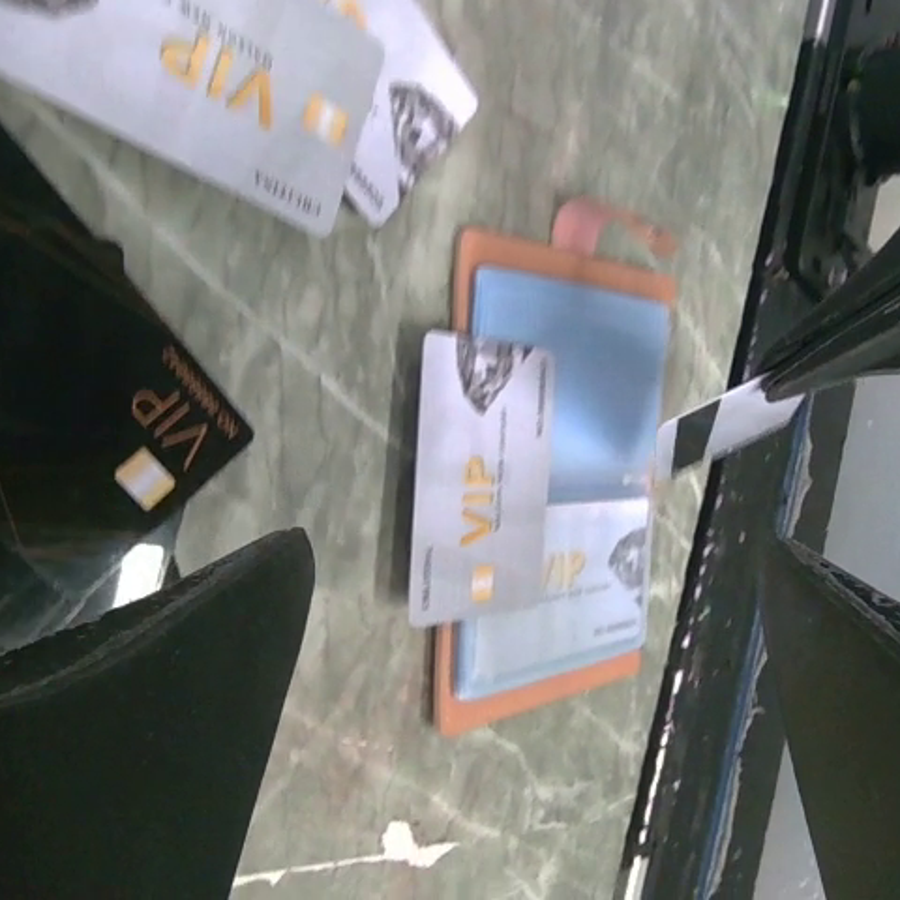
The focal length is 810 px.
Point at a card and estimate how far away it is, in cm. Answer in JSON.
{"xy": [486, 404], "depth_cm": 25.0}
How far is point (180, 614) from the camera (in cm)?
9.9
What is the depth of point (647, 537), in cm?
32.3
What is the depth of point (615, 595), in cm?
30.6
